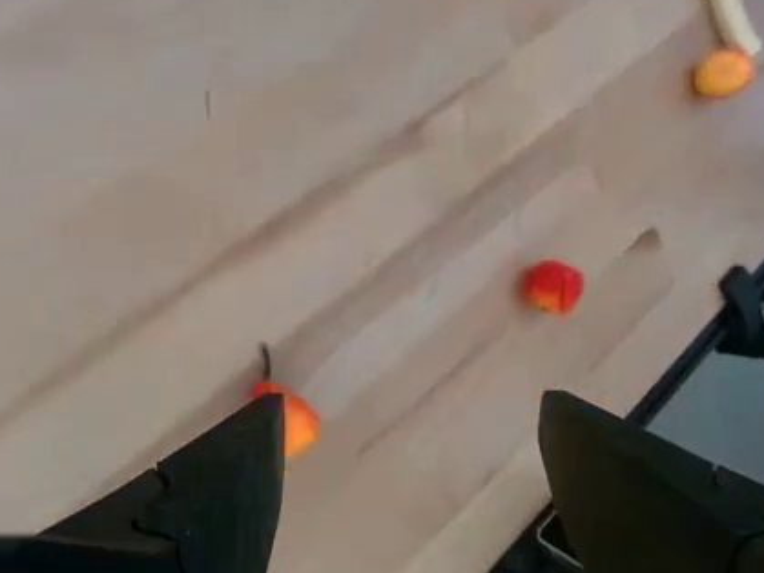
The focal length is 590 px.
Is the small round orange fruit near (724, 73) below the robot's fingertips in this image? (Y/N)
N.

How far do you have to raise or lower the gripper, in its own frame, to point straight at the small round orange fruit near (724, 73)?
6.9 cm up.

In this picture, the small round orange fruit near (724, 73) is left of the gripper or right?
Right.

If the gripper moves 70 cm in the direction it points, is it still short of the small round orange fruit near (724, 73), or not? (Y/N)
N.

